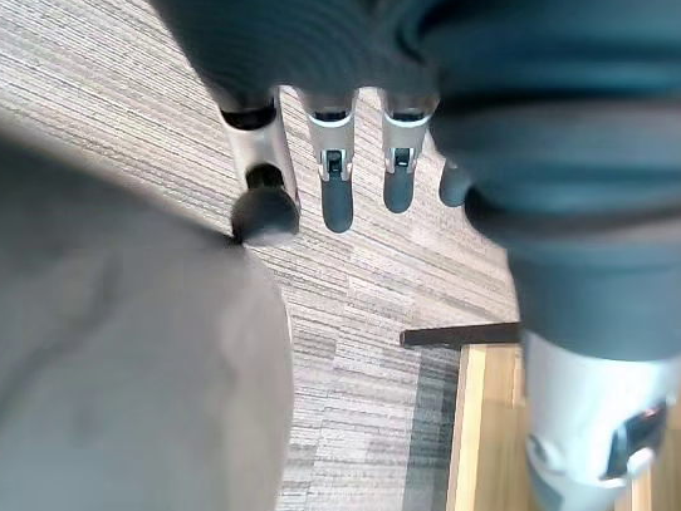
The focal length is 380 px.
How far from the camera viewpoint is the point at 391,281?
1.692ft

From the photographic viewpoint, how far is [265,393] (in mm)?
99

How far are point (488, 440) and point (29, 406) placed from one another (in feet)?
1.45

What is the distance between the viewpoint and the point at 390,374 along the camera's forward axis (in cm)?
48.1

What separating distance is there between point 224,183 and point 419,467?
0.43m

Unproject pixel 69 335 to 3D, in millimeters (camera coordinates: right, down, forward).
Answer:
(-61, 18, 87)

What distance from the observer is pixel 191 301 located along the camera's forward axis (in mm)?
83

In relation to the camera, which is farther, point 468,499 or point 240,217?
point 468,499

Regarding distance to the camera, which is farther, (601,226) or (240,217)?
(240,217)

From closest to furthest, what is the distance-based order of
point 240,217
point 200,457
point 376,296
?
point 200,457, point 240,217, point 376,296

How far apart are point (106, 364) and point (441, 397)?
50.6 centimetres

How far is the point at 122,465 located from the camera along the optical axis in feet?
0.29

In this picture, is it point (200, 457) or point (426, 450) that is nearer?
point (200, 457)

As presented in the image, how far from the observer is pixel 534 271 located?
0.05 m

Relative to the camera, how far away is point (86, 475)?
8.2 cm

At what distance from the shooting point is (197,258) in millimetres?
92

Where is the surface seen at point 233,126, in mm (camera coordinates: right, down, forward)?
(-28, -34, 105)

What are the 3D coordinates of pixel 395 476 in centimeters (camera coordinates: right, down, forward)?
(6.9, 27.8, 45.4)

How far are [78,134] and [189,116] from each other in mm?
101

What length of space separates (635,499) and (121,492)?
0.38 m

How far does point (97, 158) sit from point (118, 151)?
0.02 metres

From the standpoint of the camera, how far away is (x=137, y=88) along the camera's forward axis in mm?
387

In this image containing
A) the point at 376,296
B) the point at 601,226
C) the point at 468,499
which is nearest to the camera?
the point at 601,226
